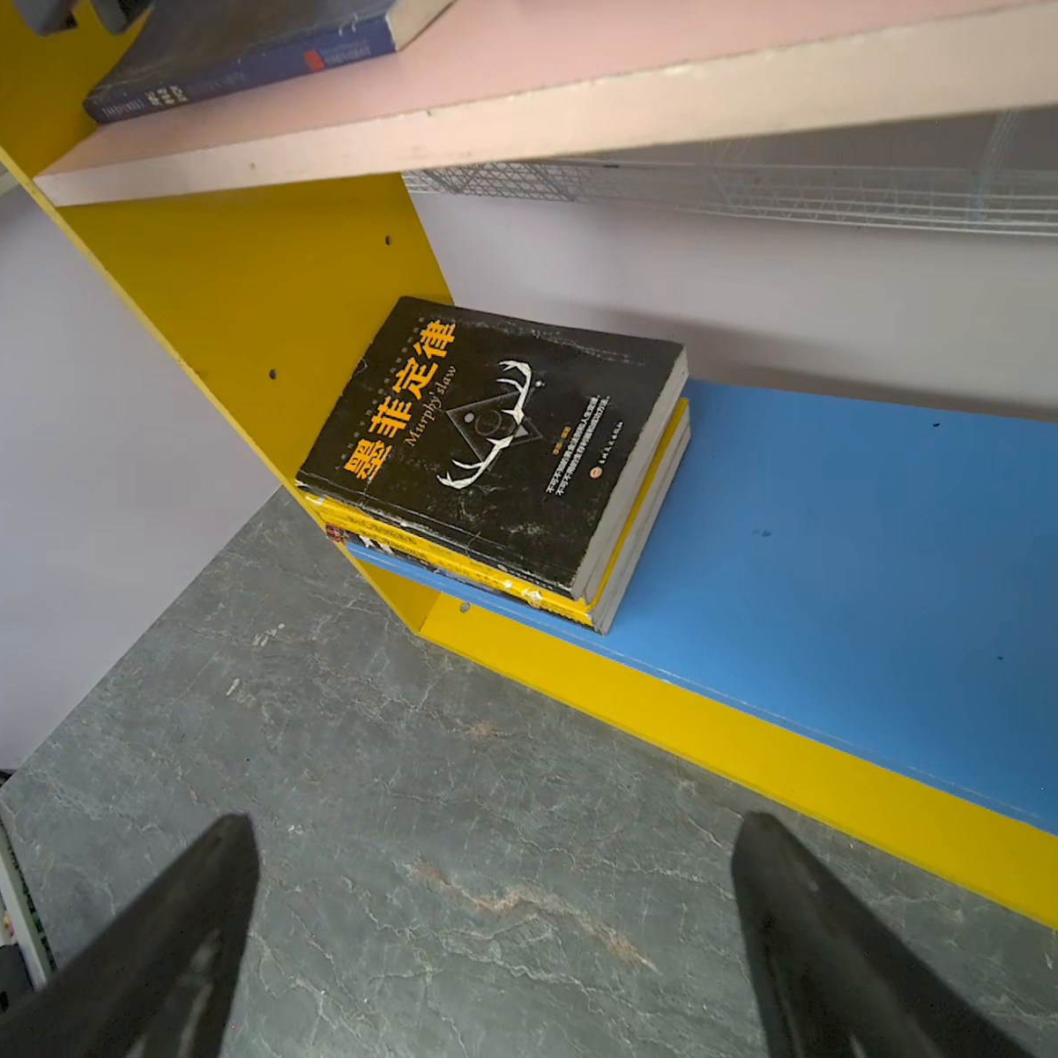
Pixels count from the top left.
Query: More than 80 mm wide: is that true of the black book located at (x=492, y=431)? Answer yes or no.
Result: yes
Query: What's the spatial distance between the blue board located at (x=1021, y=607) and the navy book located at (x=210, y=49), in millimetres? Answer in a sentence.
Result: The distance separating the blue board located at (x=1021, y=607) and the navy book located at (x=210, y=49) is roughly 409 mm.
